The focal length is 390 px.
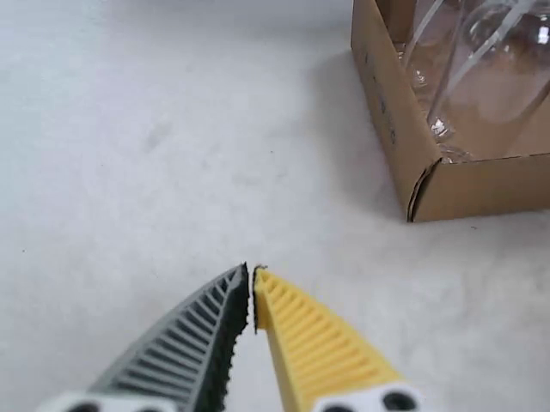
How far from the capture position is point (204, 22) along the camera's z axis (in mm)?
323

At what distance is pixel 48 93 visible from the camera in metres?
0.292

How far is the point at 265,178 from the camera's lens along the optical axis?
22.8 cm

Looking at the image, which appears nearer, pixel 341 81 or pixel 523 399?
pixel 523 399

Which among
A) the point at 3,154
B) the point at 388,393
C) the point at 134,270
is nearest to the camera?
the point at 388,393

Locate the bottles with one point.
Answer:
[481,77]

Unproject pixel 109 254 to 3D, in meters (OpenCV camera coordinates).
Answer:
(-0.090, 0.025, 0.211)

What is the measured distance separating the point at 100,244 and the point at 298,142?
129mm

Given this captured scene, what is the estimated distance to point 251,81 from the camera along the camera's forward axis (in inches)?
10.90

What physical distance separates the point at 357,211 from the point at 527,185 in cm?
7.9

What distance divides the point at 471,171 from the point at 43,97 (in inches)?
11.55

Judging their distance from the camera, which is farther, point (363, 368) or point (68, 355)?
point (68, 355)

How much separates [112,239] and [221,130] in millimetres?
95

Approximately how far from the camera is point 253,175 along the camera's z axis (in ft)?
0.755

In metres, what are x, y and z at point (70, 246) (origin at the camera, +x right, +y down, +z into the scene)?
(-0.114, 0.022, 0.216)

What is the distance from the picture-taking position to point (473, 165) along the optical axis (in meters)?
0.167

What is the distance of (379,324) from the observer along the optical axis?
0.177 metres

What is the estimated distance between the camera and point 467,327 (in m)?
0.172
